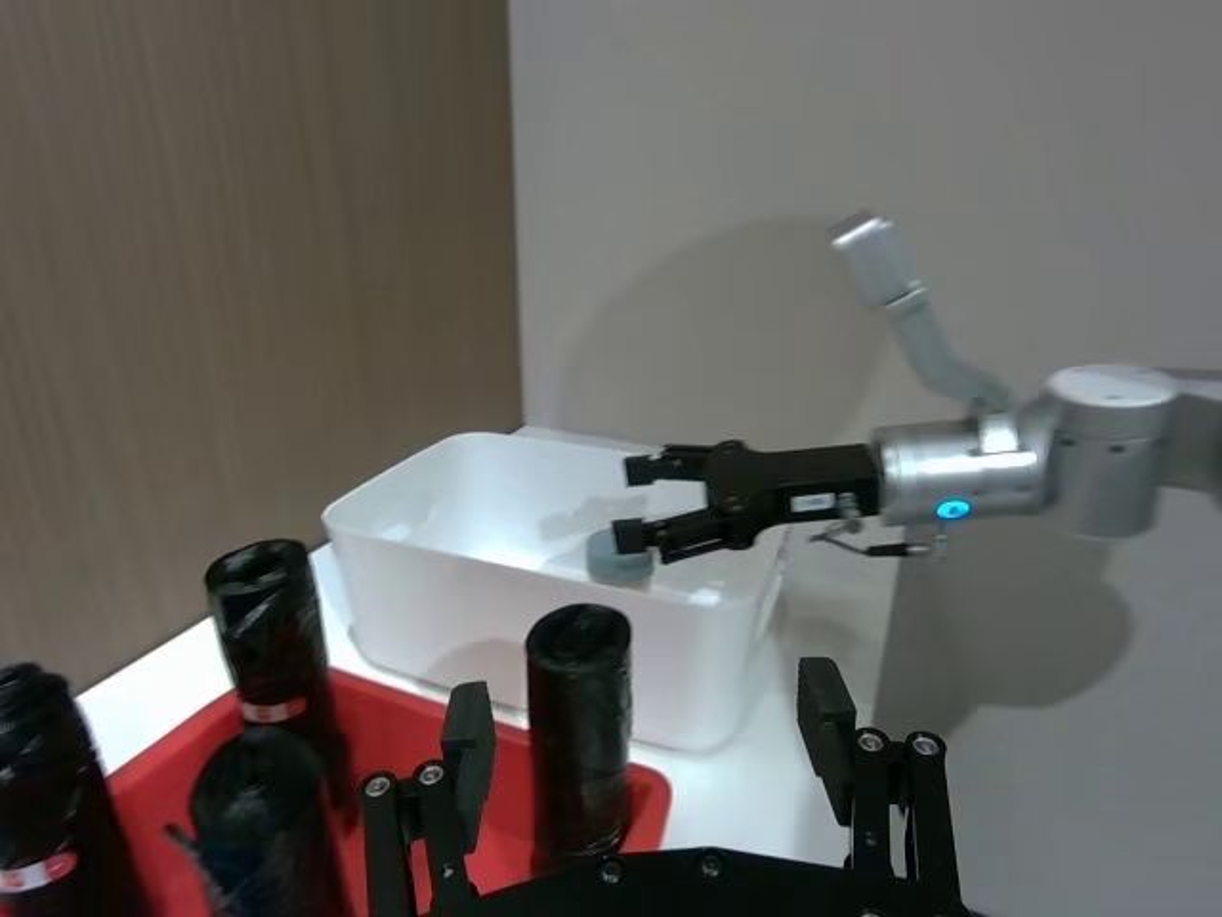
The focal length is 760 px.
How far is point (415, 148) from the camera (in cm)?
73.7
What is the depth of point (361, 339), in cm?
71.0
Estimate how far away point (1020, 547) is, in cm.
82.8
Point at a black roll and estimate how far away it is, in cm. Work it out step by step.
Pixel: (579, 650)
Endpoints: (532, 738), (629, 735)
Span in pixels = √((629 − 532)² + (738 − 735)²) = 97 px
Physical span ≈ 3.9 cm
Depth = focal length × physical span / span in pixels = 760 × 3.9 / 97 = 30.6 cm
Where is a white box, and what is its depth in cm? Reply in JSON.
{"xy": [413, 558], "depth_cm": 46.6}
